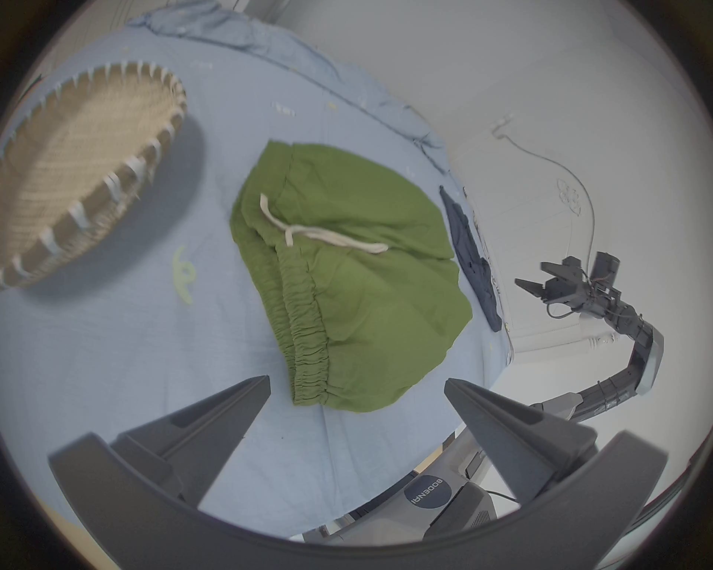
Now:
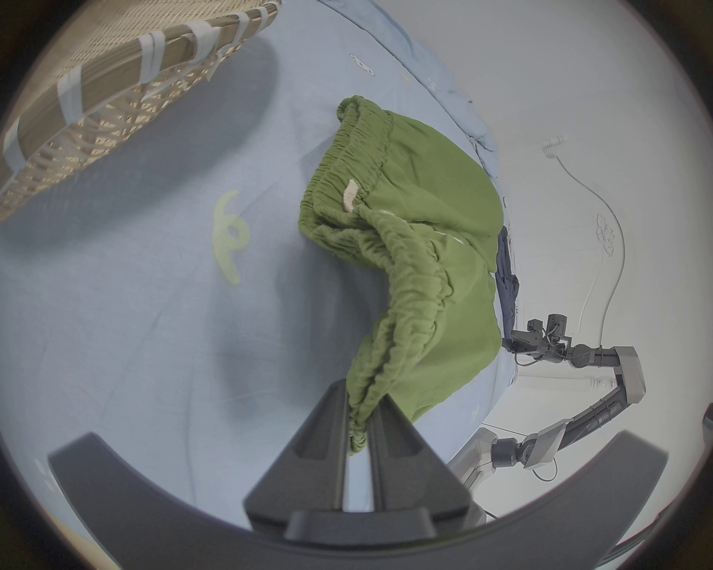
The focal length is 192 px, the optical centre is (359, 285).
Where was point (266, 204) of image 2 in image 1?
[205, 249]
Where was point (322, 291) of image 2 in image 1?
[251, 301]
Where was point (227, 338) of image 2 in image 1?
[188, 339]
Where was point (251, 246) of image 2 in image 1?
[198, 279]
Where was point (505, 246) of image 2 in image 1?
[469, 233]
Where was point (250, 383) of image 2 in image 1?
[206, 369]
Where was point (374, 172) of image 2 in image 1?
[268, 210]
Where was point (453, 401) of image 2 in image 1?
[422, 387]
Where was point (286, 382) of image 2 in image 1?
[232, 368]
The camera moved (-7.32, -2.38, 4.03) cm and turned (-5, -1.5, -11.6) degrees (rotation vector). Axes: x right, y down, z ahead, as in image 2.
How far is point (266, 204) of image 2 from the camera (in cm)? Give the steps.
Match in image 1: (205, 249)
Lens distortion: too large to triangulate
Estimated depth ≈ 10.9 cm
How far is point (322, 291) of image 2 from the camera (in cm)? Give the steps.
Match in image 1: (251, 301)
Lens distortion: too large to triangulate
Estimated depth ≈ 13.2 cm
